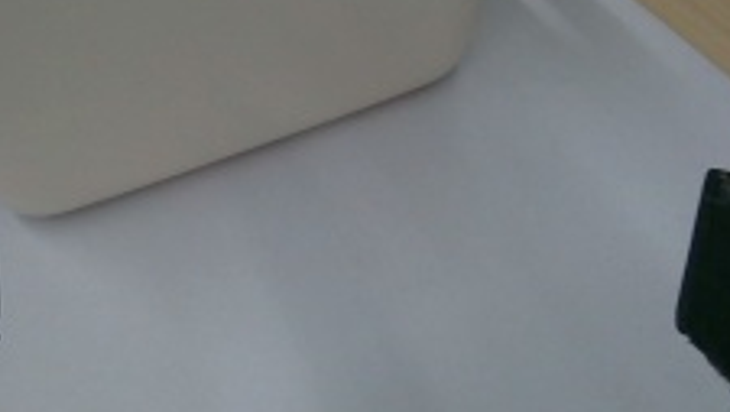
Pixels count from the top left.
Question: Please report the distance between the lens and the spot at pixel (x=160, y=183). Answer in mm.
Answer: Approx. 321 mm

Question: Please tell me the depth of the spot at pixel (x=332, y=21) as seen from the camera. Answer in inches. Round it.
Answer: Approx. 11 in

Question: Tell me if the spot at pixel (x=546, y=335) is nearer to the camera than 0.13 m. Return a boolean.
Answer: False

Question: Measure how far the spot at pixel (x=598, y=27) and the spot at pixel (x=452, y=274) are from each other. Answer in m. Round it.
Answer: Approx. 0.17 m

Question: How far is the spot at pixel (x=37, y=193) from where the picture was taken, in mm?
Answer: Approx. 280 mm

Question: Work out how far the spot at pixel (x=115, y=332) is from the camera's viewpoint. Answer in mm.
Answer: Approx. 280 mm

